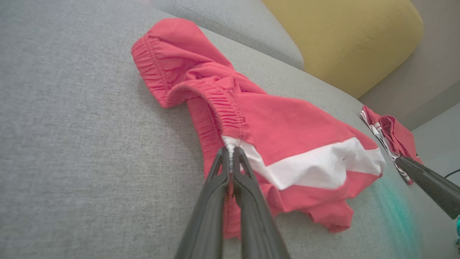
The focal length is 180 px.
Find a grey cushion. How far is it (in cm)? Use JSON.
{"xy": [240, 19], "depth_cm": 54.7}
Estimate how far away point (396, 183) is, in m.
0.294
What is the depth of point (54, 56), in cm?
13.2
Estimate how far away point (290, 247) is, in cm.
13.7
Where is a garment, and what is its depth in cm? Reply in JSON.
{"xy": [317, 162], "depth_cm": 12.4}
